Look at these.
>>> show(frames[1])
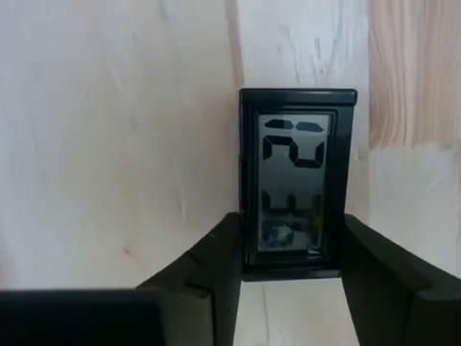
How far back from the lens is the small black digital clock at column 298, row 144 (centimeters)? 9.6 cm
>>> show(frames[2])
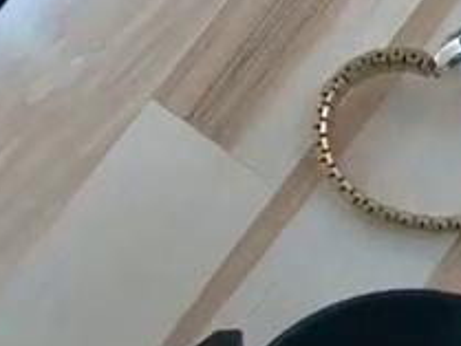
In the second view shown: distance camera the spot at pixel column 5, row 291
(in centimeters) 19.5 cm
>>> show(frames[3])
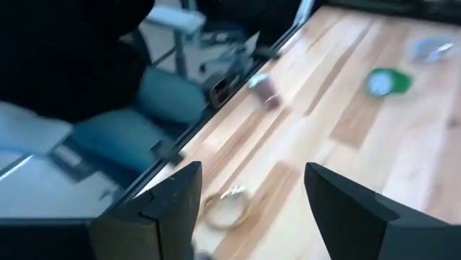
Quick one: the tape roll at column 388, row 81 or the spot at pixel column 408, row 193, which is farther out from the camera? The tape roll at column 388, row 81
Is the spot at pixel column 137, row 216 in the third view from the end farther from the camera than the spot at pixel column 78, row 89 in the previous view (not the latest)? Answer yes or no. No
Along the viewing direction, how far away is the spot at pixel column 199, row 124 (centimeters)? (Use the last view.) 41.4 cm
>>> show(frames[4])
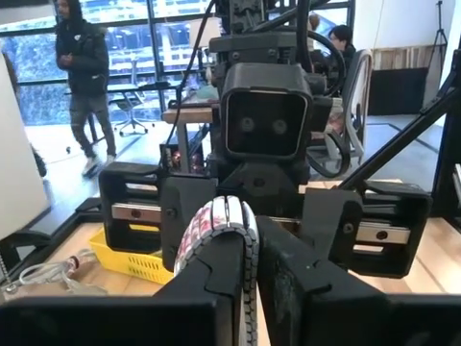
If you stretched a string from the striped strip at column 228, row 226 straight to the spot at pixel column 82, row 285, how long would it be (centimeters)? 43.4 cm
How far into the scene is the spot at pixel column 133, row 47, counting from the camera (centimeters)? 426.8 cm
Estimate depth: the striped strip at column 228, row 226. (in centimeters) 8.8 cm
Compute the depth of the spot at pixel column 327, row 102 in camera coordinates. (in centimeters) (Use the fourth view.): 18.7 cm
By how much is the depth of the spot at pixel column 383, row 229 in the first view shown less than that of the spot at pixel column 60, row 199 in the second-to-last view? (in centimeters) 84.2 cm
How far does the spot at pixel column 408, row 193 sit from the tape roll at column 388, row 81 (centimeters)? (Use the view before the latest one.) 18.1 cm
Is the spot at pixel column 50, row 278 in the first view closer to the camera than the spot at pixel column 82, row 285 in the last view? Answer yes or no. Yes
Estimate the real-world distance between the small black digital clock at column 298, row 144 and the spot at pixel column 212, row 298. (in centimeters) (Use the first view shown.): 5.4 cm
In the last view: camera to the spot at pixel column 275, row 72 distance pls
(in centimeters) 17.6 cm
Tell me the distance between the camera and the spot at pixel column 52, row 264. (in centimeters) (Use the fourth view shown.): 46.9 cm
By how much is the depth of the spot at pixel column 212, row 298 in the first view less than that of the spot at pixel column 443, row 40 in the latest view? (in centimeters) 414.0 cm
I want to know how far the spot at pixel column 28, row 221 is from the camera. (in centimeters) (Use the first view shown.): 11.9 cm
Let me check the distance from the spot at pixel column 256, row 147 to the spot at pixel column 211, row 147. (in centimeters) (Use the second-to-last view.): 7.2 cm
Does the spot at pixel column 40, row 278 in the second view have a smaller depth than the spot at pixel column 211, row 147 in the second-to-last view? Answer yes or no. Yes
